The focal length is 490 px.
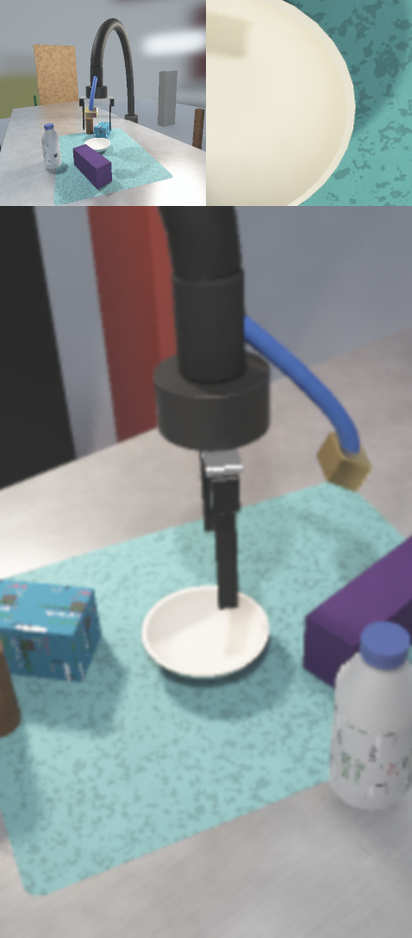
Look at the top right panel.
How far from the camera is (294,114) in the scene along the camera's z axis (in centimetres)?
19.8

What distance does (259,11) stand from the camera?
0.165 metres

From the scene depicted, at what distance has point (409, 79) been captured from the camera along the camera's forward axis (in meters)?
0.209

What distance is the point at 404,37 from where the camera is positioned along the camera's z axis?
19.7 cm

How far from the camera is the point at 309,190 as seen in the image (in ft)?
0.644
